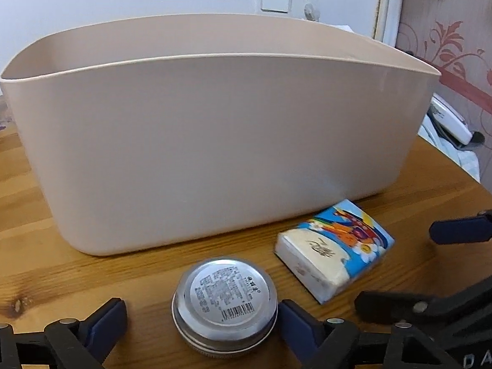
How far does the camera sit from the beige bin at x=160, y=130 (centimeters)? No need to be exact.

Approx. 12 centimeters.

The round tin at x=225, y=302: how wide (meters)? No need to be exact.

Approx. 0.05 meters.

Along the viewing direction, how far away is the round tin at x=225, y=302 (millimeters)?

Approx. 132 millimeters.

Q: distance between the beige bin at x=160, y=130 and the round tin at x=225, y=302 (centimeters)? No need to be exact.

Approx. 8 centimeters.

